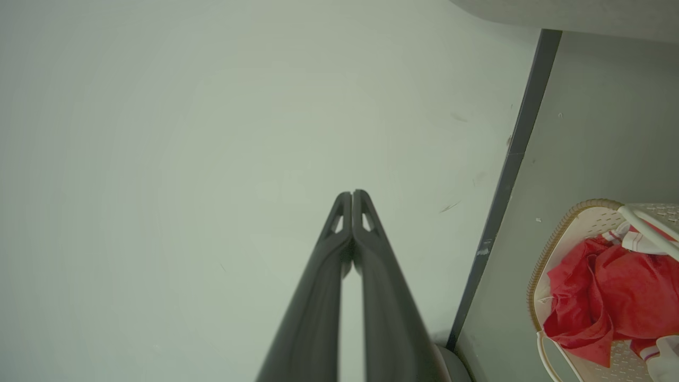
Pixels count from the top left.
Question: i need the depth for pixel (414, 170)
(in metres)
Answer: 0.614m

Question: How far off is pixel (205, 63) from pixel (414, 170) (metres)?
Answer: 0.468m

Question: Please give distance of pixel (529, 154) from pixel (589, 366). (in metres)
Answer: 0.419m

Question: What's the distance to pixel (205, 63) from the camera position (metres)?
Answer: 0.427m

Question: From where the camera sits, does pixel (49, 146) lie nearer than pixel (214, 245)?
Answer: yep

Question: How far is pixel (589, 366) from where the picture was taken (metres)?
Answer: 0.379m

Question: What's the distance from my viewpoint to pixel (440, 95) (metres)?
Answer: 0.514m

